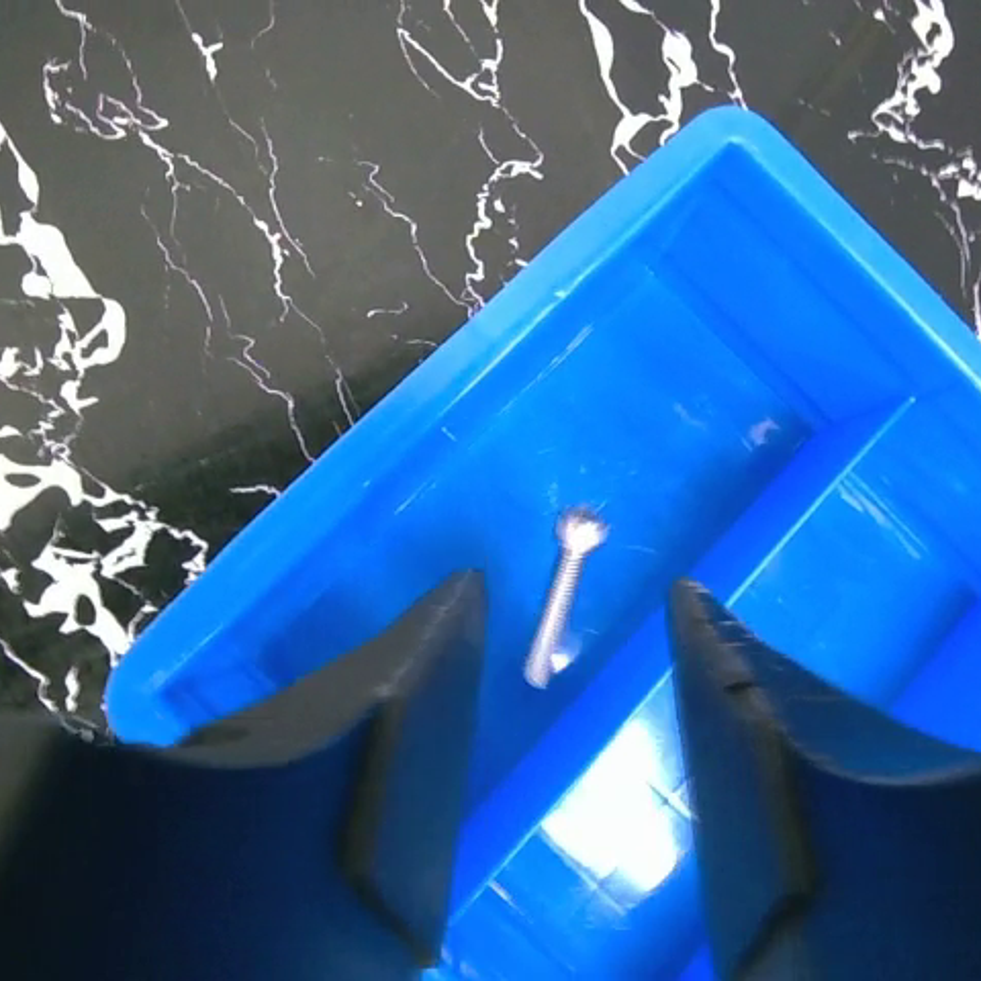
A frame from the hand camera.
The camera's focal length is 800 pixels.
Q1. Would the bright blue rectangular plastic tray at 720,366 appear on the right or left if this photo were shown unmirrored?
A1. Right.

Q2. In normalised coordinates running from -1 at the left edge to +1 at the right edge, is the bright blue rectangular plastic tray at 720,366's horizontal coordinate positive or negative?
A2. Positive.

